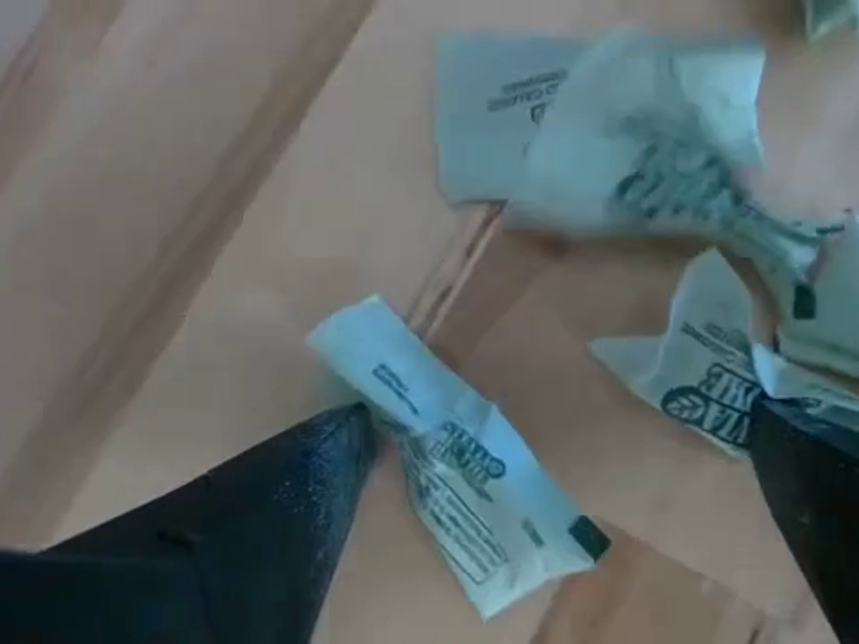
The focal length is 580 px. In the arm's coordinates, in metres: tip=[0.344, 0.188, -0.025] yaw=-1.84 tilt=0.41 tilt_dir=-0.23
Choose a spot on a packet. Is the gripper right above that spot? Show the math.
Packet: at (478, 528)
Spot straight below the gripper: (567, 422)
Error right in the picture ≈ -0.016 m
Error up in the picture ≈ -0.014 m
Picture right, in the arm's axes = (cos(yaw), sin(yaw)) = (cos(-1.84), sin(-1.84)) = (-0.266, -0.964)
Picture up, in the arm's axes = (-sin(yaw), cos(yaw)) = (0.964, -0.266)
Move = error right × picture right + error up × picture up = -0.016 × (-0.266, -0.964) + (-0.014) × (0.964, -0.266) = (-0.009, 0.019) m
Target = tip + move = (0.344, 0.188) + (-0.009, 0.019) = (0.335, 0.207) m
Distance to move = √((-0.009)² + 0.019²) = 0.021 m
Lined up (within 0.02 m)? 0.021 ≥ 0.02, so no
